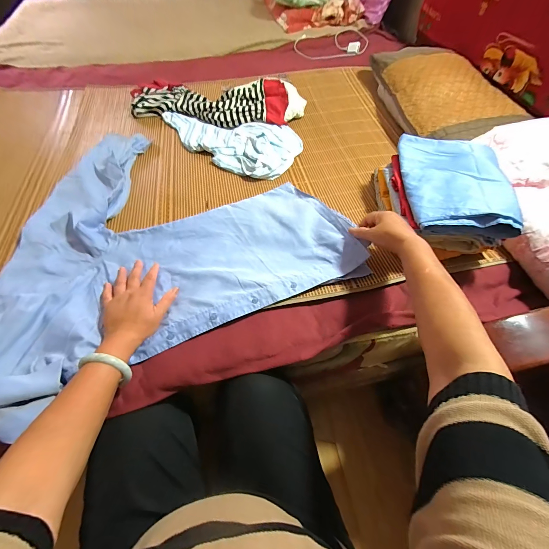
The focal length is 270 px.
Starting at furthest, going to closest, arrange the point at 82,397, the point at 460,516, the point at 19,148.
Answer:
1. the point at 19,148
2. the point at 82,397
3. the point at 460,516

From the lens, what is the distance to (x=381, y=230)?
48.4 centimetres

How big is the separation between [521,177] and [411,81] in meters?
0.476

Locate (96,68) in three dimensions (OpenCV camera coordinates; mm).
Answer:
(-660, -764, 1019)

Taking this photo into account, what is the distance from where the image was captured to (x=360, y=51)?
45.73 inches

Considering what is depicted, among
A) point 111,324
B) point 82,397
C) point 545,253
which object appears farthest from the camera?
point 545,253

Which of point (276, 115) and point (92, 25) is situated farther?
point (92, 25)

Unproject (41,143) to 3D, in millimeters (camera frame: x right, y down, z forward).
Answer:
(-662, -372, 779)

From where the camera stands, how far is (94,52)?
1.153 meters

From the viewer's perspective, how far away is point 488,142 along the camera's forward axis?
64.3cm

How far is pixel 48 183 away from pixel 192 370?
0.630 metres

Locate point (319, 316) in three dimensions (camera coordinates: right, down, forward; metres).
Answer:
(0.086, 0.081, 0.522)

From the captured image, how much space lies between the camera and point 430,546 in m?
0.196

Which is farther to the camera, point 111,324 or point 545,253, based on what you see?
point 545,253

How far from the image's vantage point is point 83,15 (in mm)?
1336

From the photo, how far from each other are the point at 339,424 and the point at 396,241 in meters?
0.592

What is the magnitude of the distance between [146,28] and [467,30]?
141.5 cm

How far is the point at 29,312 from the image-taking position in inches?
18.27

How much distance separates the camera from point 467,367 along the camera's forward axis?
277 mm

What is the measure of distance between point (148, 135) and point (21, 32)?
967 millimetres

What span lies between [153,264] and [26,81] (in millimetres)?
935

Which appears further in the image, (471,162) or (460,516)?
(471,162)

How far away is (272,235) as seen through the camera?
1.982 feet
